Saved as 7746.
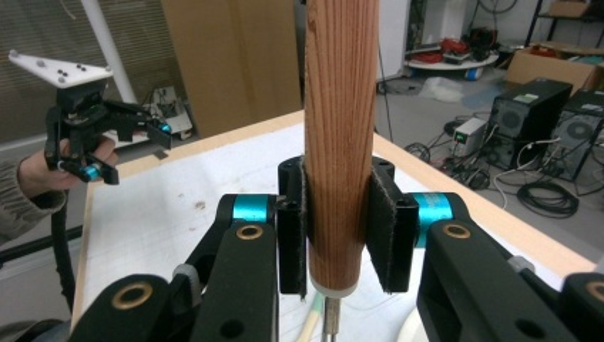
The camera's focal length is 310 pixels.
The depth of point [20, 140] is 2.18 metres.
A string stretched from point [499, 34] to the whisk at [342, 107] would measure 3.56 metres.
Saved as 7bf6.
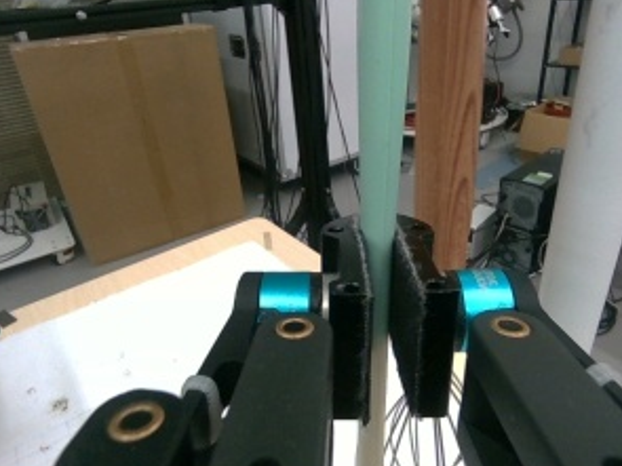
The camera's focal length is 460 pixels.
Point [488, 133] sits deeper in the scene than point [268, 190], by 1.38 metres.
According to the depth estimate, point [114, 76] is 1.77 metres from the camera.
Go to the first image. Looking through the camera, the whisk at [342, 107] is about 0.08 metres away.
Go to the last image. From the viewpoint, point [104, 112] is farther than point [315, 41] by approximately 0.43 metres.
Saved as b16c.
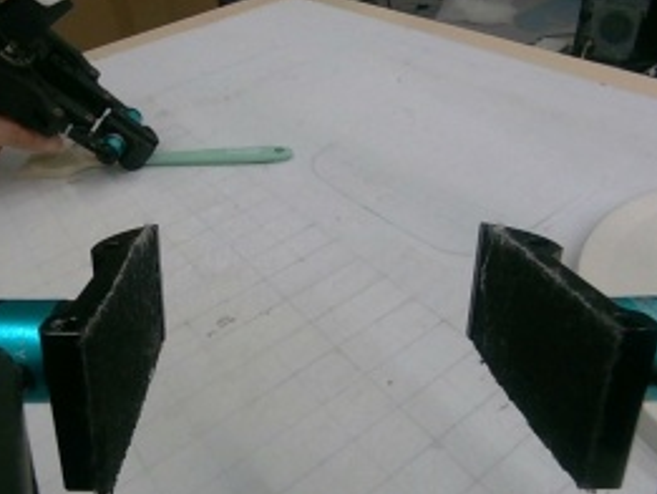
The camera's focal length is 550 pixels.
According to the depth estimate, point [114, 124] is 0.36 metres from the camera.
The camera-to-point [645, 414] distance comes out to 0.21 metres.
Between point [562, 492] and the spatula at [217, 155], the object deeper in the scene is the spatula at [217, 155].
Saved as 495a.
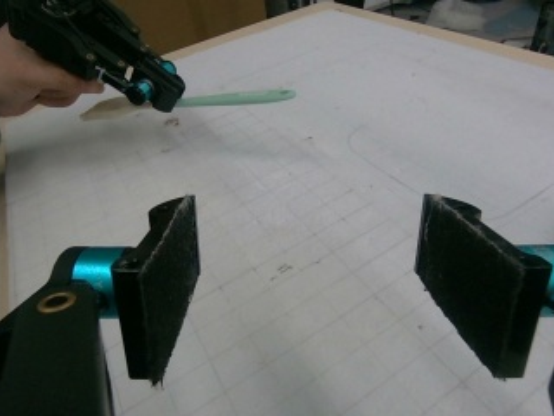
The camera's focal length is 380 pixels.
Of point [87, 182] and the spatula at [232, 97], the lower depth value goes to the spatula at [232, 97].
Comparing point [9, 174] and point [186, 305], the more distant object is point [9, 174].
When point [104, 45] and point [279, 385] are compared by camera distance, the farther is point [104, 45].
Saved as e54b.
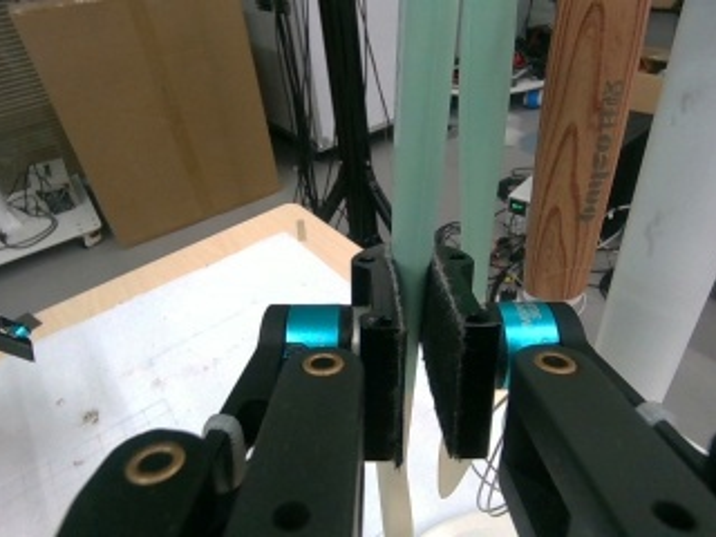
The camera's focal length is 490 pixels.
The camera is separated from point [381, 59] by 2.29 metres.
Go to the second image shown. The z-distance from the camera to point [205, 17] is 2.30 metres.
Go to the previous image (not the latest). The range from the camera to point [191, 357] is 0.20 metres.
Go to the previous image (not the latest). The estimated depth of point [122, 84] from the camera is 0.29 metres.
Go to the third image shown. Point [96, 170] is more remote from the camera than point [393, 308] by 0.12 metres.
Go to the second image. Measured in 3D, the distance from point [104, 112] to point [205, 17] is 0.83 metres.
